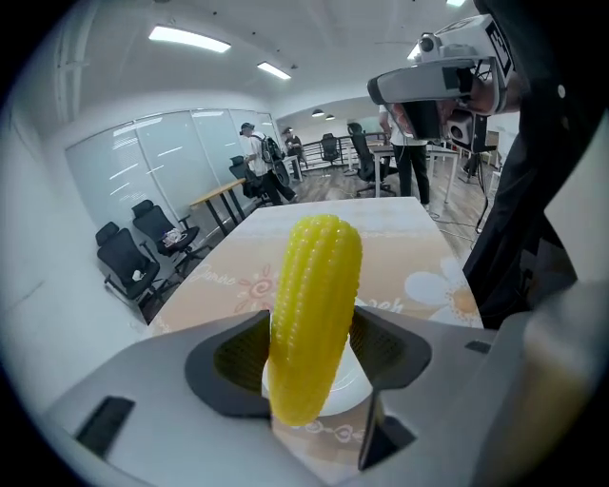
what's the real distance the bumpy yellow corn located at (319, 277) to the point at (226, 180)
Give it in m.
3.295 meters
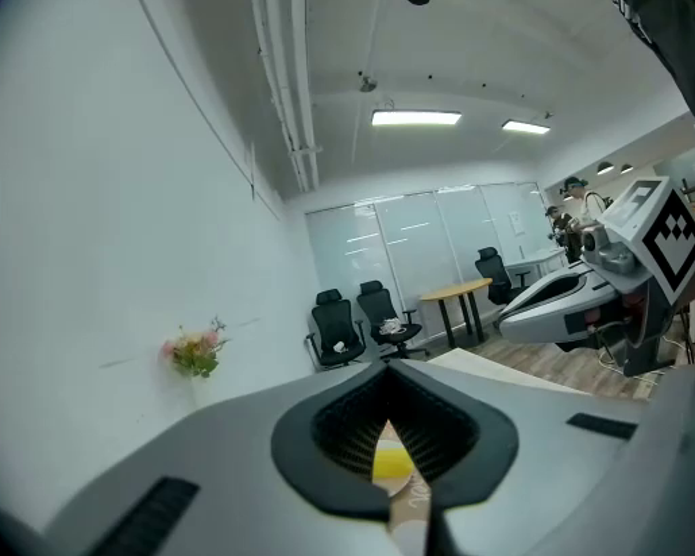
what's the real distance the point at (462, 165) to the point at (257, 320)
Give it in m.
3.957 meters
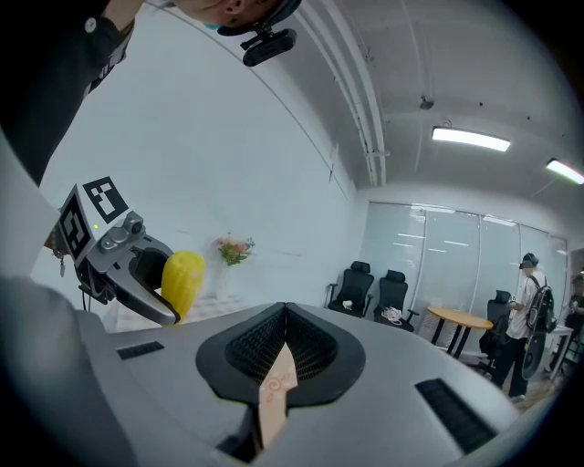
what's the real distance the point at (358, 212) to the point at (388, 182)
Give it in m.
0.846 meters
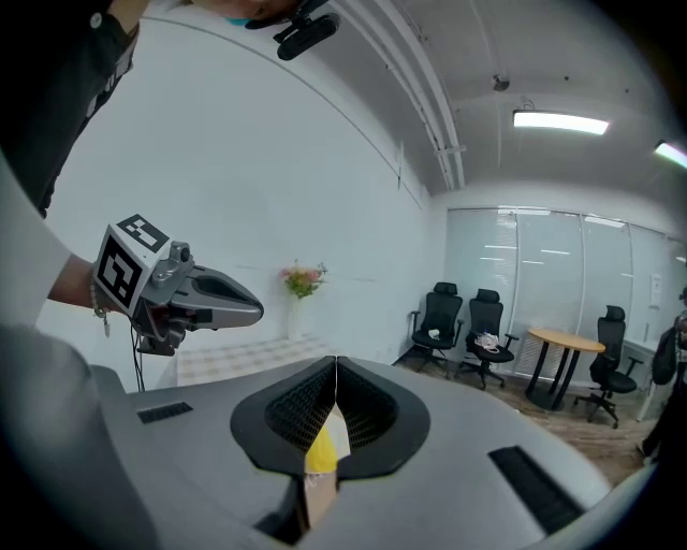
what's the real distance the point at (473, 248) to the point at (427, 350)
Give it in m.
1.670 meters
